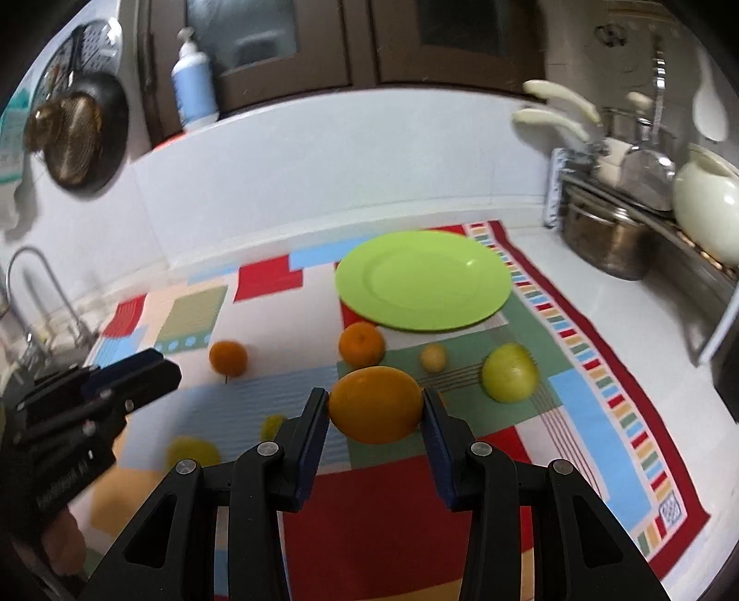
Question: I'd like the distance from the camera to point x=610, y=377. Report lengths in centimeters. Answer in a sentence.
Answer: The distance from the camera to point x=610, y=377 is 21.3 cm.

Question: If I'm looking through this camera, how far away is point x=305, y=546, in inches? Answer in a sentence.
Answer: From where the picture was taken, point x=305, y=546 is about 5.7 in away.

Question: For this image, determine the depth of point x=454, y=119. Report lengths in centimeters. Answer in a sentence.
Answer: The z-distance from the camera to point x=454, y=119 is 34.9 cm.

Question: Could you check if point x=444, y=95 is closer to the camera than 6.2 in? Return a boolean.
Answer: false

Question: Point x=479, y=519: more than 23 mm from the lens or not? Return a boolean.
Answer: true

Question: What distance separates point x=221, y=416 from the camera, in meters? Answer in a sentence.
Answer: The depth of point x=221, y=416 is 0.229 m.

